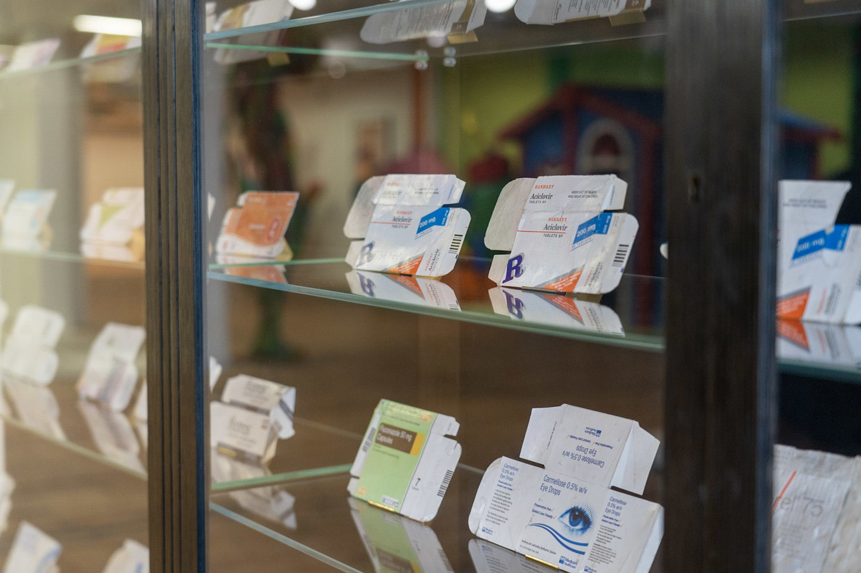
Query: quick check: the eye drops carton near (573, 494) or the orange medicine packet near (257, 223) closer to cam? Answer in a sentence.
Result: The closer one is the eye drops carton.
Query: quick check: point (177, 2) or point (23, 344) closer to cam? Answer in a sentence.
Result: That's point (177, 2).
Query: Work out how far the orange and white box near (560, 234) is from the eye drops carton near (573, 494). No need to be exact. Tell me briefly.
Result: ~22cm
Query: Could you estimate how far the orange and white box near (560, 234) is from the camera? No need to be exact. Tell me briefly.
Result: Somewhere near 112cm.
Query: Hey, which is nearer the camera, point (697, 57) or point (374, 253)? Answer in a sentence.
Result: Point (697, 57) is closer to the camera.
